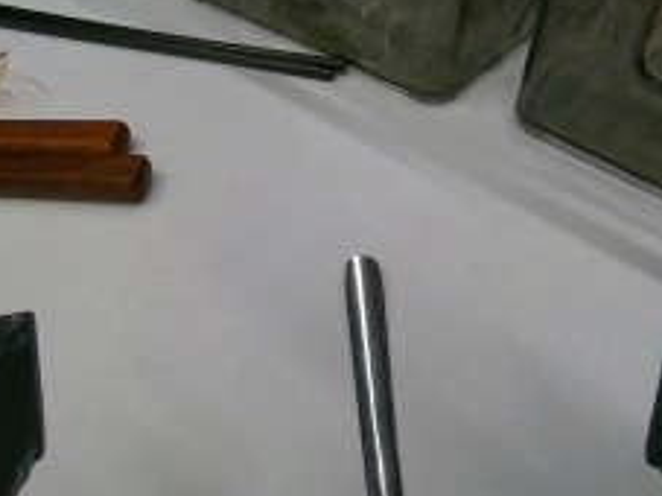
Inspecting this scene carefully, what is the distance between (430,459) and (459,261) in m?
0.060

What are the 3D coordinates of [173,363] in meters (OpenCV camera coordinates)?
(-0.041, 0.030, 0.161)

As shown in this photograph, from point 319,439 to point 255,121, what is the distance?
0.125 meters

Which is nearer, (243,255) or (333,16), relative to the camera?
(243,255)

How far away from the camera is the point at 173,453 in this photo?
144mm

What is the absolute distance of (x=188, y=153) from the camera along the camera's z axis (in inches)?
8.60

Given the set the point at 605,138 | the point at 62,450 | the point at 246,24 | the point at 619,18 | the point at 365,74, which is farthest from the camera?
the point at 246,24

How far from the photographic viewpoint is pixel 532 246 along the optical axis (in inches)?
7.20

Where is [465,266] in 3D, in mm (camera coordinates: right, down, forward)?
(37, 5, 179)

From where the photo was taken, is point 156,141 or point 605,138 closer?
point 605,138

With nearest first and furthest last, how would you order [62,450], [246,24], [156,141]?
[62,450] < [156,141] < [246,24]

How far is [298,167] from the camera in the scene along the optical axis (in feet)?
0.689

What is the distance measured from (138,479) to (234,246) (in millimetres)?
74

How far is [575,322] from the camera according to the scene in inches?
6.49

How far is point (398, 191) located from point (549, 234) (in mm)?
46

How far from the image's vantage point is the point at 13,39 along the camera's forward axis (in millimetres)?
281

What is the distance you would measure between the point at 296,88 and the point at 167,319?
0.110m

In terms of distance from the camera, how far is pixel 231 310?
171mm

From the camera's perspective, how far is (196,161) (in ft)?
0.706

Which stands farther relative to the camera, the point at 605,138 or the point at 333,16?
the point at 333,16

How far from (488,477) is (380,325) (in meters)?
0.046

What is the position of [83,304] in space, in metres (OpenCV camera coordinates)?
(-0.071, 0.016, 0.175)

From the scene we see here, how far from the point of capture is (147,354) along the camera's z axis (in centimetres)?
16.3
